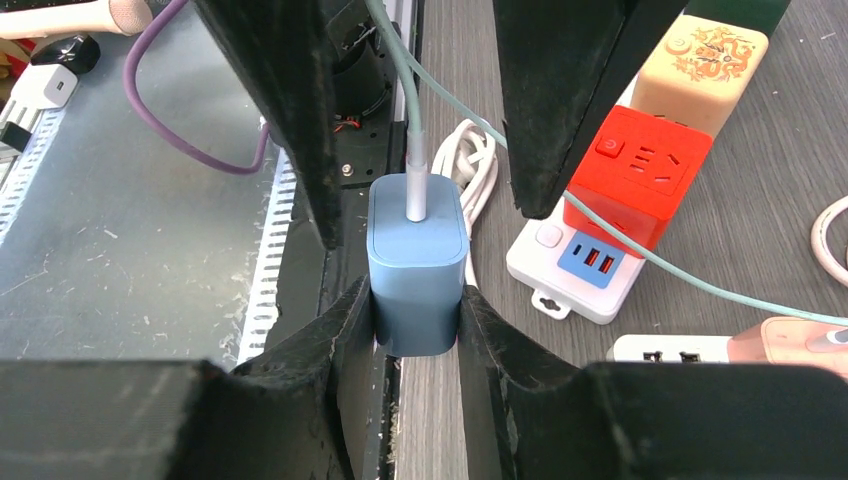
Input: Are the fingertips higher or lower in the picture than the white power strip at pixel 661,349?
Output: higher
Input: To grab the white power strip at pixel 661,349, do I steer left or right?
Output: right
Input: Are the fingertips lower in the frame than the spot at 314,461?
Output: no
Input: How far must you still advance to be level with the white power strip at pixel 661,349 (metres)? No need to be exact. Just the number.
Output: 0.03
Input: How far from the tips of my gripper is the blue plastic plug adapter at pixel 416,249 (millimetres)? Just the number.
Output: 38
